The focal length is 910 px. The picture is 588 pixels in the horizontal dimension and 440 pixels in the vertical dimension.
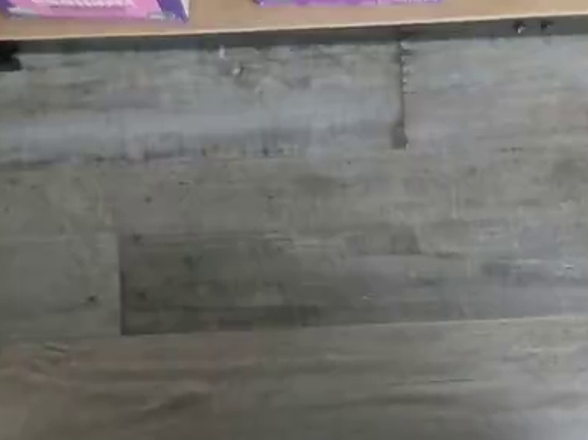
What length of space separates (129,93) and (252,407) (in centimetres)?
28.1

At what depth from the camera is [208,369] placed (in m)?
0.739

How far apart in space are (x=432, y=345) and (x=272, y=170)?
0.631 ft

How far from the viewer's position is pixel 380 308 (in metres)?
0.743

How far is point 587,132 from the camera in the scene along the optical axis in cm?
76.0

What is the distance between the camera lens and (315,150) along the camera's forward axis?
0.760m

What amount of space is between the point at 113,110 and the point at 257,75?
12.5 cm

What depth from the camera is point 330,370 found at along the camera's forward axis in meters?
0.737

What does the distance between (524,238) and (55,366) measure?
0.396 meters

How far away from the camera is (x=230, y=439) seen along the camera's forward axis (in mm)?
731

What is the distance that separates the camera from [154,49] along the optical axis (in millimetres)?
773

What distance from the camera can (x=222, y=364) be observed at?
2.425 ft

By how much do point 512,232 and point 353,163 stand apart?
0.459 feet

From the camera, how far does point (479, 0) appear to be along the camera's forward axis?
0.705 meters

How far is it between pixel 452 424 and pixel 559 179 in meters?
0.215

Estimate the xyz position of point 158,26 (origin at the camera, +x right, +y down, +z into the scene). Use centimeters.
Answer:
(-10.3, -14.7, 69.9)

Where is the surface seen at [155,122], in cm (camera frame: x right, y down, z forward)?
(-11.6, -8.2, 76.5)

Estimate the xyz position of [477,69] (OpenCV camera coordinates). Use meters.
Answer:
(0.150, -0.123, 0.768)
